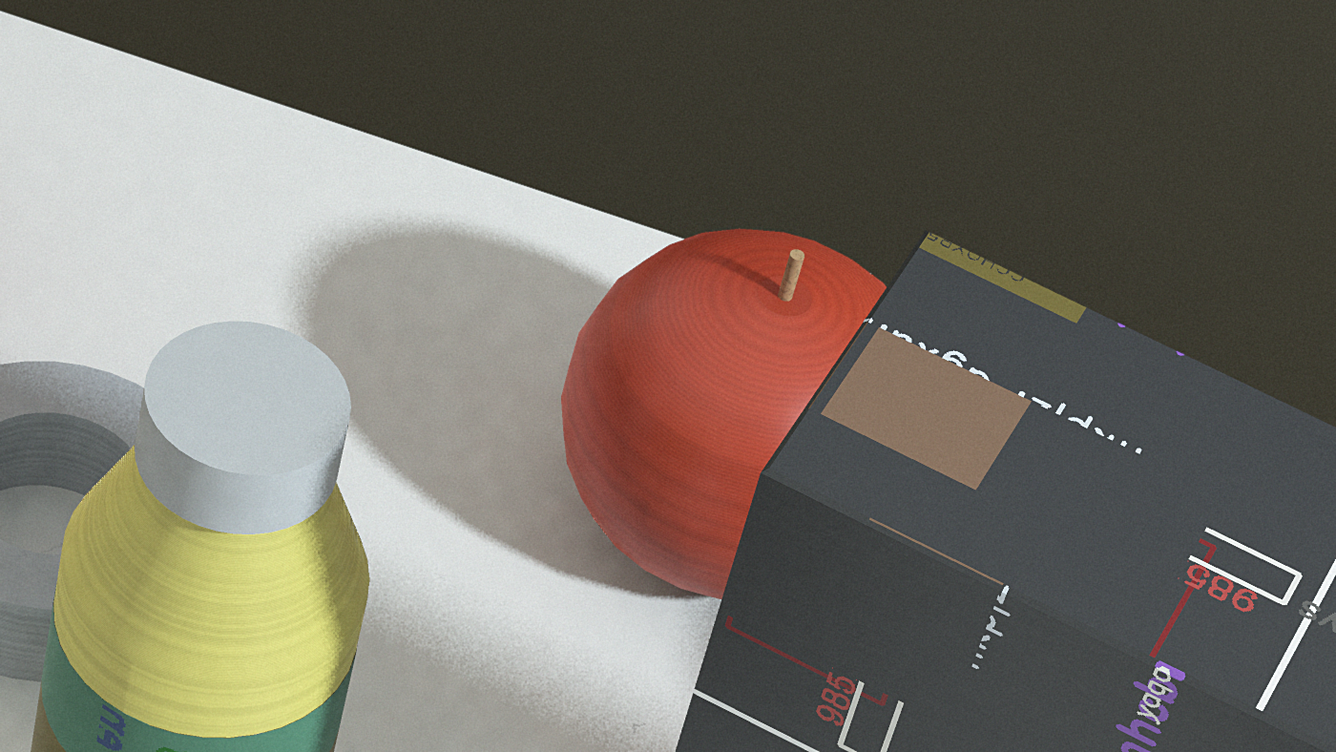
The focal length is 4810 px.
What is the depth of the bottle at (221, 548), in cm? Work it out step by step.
True size ≈ 4.5 cm
Opposite edges: (68, 525), (368, 571)
Size in pixels = √((368 − 68)² + (571 − 525)²) = 304 px
Distance from the camera = focal length × true size ÷ size in pixels = 4810 × 4.5 ÷ 304 = 71.2 cm
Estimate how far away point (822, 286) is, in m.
0.82
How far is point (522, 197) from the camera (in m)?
0.91
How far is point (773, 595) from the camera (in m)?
0.66
